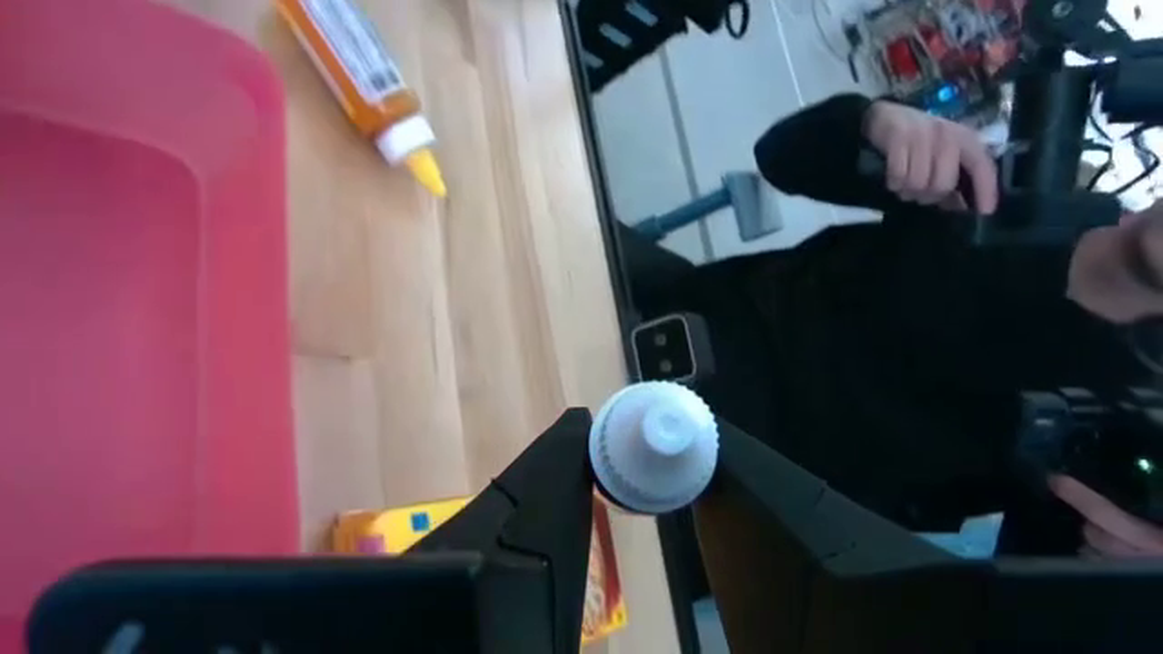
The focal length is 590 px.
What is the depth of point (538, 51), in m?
0.44
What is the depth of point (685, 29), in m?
0.69
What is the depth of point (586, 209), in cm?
42.8
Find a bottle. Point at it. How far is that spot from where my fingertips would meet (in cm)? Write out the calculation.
Where the fingertips would meet: at (641, 436), depth ≈ 11.0 cm
Bottle: at (333, 28), depth ≈ 27.6 cm
Forward = object depth - fingertip depth = 27.6 - 11.0 = 16.6 cm
Right of the fingertips ≈ -13.0 cm
Down from the fingertips ≈ -16.4 cm
Distance = √(forward² + right² + down²) = √(16.6² + (-13.0)² + (-16.4)²) = 26.7 cm
